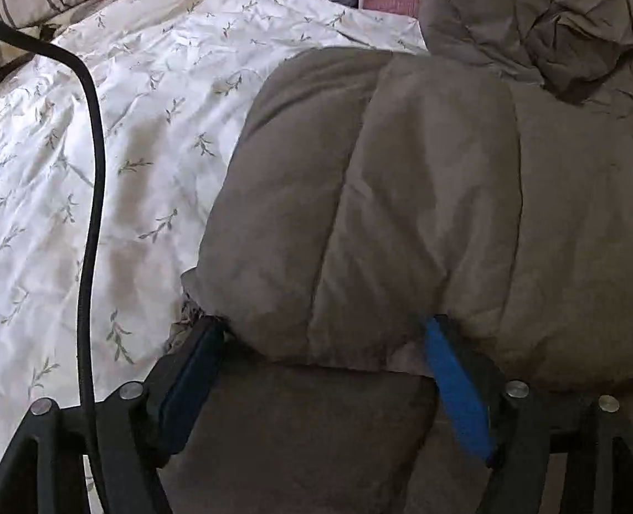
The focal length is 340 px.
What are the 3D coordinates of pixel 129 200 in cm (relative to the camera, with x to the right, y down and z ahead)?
(-11.1, -3.2, 17.8)

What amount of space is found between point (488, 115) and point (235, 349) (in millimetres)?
136

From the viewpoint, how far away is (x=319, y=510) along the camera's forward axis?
0.272ft

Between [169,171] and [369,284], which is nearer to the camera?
[369,284]

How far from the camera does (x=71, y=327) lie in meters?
0.133

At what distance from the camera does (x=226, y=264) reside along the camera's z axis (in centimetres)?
11.1

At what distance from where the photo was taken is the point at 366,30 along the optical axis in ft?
0.954

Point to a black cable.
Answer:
(99, 171)

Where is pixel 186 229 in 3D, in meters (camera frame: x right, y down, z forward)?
(-0.070, -0.014, 0.175)

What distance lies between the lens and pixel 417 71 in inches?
5.74

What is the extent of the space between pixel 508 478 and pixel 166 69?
1.116 ft

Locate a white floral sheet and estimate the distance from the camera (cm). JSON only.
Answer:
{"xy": [50, 193], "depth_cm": 17.9}

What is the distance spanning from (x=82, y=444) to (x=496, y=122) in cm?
18.0

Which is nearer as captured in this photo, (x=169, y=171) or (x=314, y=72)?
(x=314, y=72)

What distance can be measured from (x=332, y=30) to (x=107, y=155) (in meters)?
0.250

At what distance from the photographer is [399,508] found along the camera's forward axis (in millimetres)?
85

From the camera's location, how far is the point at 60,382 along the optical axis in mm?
119

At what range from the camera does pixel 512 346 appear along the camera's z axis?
0.091 m

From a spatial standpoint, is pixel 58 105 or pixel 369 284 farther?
pixel 58 105

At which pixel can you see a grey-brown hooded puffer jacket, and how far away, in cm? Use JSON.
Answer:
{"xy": [438, 193], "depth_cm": 10.6}
